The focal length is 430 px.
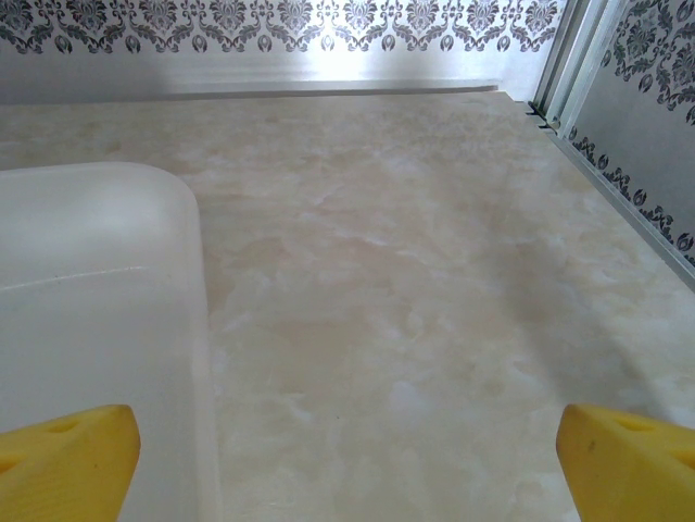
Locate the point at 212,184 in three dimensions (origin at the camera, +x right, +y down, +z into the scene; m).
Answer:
(-0.098, -0.059, 0.308)

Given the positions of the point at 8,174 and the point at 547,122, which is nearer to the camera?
the point at 8,174

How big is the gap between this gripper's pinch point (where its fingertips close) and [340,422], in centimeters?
9.9

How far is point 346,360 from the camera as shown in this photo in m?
0.209

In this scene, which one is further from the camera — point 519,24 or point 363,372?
point 519,24

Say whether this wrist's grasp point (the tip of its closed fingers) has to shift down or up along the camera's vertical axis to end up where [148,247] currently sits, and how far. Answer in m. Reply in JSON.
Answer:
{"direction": "up", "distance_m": 0.045}

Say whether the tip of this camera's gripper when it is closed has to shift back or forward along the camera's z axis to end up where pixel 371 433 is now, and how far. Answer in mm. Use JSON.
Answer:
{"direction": "forward", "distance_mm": 91}

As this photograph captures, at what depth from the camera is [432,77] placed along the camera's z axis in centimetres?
44.6

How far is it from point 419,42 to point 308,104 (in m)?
0.128

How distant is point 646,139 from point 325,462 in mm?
383

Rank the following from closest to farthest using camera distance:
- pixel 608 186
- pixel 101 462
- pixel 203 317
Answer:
pixel 101 462
pixel 203 317
pixel 608 186

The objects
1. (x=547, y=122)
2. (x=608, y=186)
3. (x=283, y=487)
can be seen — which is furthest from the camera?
(x=547, y=122)

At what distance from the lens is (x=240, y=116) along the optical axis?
15.08 inches

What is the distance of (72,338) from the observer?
0.679 feet

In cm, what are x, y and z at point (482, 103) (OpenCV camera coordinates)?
(13.5, -16.1, 42.4)

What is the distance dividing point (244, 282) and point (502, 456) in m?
0.156

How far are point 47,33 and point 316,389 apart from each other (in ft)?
1.310

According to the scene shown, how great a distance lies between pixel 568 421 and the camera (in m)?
0.091

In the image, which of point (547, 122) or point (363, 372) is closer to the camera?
point (363, 372)

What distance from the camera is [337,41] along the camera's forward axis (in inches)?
16.09

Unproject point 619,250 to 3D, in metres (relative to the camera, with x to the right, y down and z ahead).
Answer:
(0.177, -0.010, 0.275)

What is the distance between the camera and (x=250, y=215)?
28.4 cm

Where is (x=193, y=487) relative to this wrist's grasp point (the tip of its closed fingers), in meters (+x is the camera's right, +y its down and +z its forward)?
(-0.061, 0.051, 0.072)

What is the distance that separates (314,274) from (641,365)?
17.7 centimetres

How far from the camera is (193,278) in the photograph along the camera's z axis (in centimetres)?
22.9

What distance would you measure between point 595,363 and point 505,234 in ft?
0.328

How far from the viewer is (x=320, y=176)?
32.0 cm
